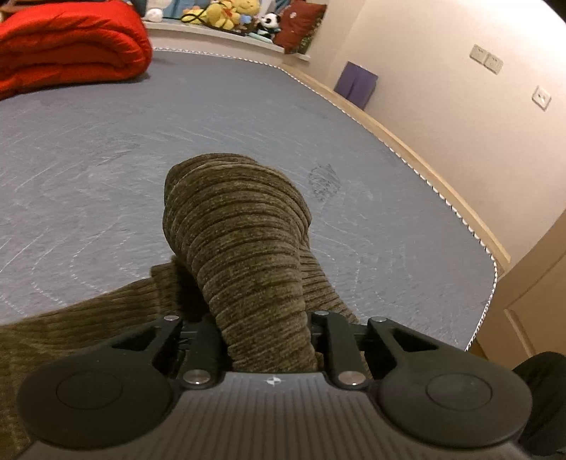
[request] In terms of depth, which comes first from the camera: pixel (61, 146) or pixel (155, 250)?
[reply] pixel (155, 250)
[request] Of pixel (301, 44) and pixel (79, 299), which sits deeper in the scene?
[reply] pixel (301, 44)
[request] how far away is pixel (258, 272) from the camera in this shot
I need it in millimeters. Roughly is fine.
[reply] 90
